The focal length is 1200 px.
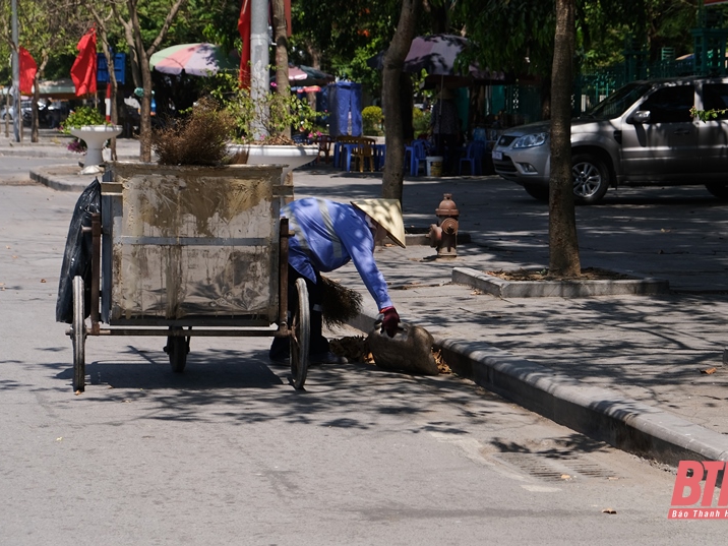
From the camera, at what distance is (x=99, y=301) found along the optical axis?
711cm

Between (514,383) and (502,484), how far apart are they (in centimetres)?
193

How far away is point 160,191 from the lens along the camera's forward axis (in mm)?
7009

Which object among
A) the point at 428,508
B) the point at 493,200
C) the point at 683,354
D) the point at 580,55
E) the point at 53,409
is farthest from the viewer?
the point at 580,55

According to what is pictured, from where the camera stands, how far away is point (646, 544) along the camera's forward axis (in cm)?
456

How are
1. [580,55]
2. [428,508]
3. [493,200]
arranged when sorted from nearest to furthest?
[428,508]
[493,200]
[580,55]

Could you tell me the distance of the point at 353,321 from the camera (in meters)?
9.83

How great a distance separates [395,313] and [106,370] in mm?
1966

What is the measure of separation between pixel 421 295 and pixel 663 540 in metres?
6.26

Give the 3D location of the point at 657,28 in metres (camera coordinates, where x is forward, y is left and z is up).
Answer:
(32.55, -7.97, 6.63)

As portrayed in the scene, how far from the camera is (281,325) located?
23.6ft

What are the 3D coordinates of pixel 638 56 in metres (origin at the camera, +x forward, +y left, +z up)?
(25.27, -5.78, 4.57)

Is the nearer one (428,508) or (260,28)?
(428,508)

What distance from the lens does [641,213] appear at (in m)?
18.4

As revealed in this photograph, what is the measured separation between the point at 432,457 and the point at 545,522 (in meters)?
1.13

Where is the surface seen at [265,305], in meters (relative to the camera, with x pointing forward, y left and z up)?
(7.17, 0.59, -0.19)

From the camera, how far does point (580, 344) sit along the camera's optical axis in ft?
27.4

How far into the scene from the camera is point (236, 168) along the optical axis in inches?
275

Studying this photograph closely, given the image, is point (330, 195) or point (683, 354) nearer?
point (683, 354)

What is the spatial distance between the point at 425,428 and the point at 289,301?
1.53m

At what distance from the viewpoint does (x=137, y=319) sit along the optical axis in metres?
7.12

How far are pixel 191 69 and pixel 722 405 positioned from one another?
2756 cm

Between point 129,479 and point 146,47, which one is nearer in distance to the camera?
point 129,479
